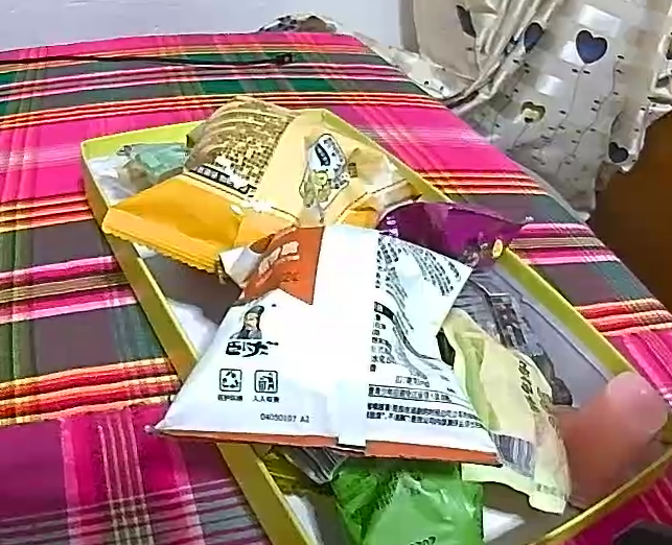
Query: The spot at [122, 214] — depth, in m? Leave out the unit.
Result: 0.229
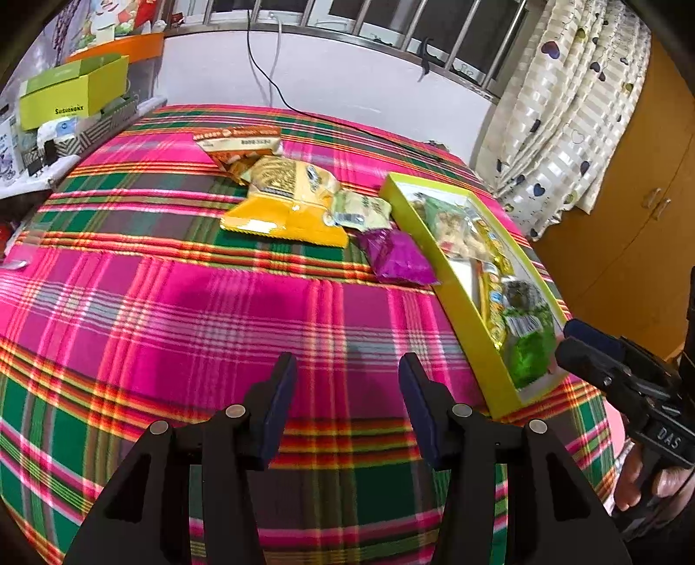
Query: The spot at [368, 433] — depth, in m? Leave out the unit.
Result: 0.145
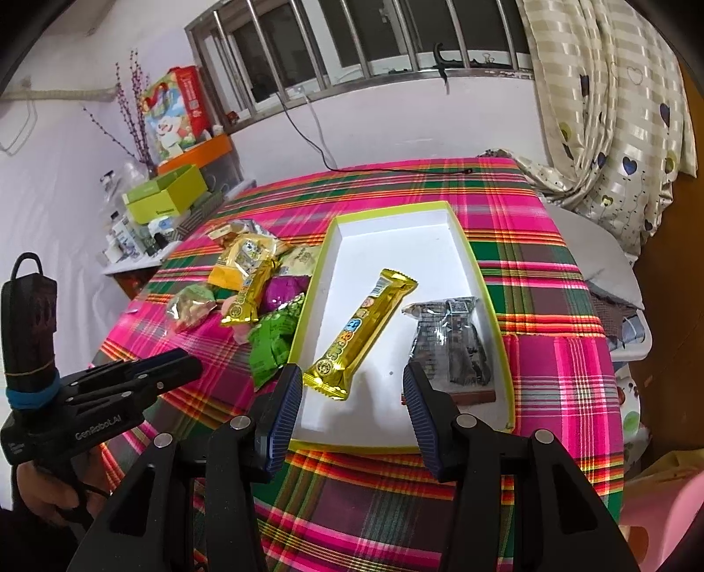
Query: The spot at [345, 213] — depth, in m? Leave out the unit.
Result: 0.431
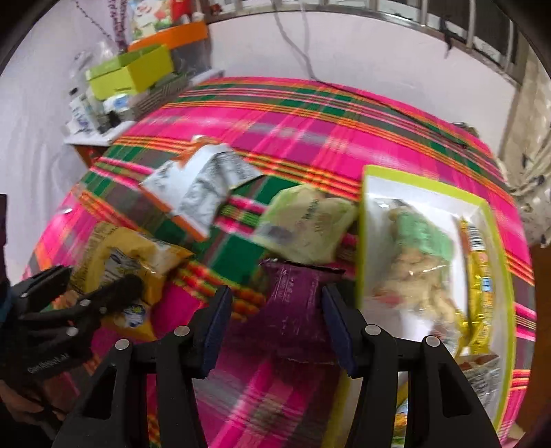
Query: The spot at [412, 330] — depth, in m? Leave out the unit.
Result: 0.117
